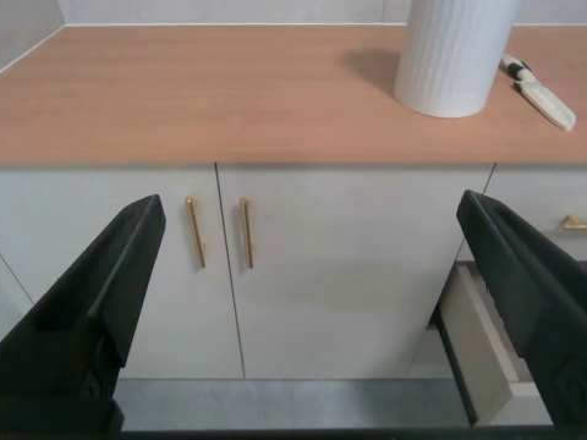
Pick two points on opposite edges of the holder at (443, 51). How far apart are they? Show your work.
Physical size: about 13.4 cm
Edges: (405, 44), (498, 63)
Size in the image = sqrt((498 - 405)^2 + (63 - 44)^2) = 95 px
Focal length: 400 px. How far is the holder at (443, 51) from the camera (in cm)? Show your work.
Depth = focal length * physical size / size in the image = 400 * 13.4 / 95 = 56.4 cm
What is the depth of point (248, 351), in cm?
92.7
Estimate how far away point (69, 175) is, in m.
0.545
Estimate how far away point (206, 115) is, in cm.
60.5
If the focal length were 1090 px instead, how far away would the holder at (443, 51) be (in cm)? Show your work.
Depth = focal length * physical size / size in the image = 1090 * 13.4 / 95 = 153.7 cm
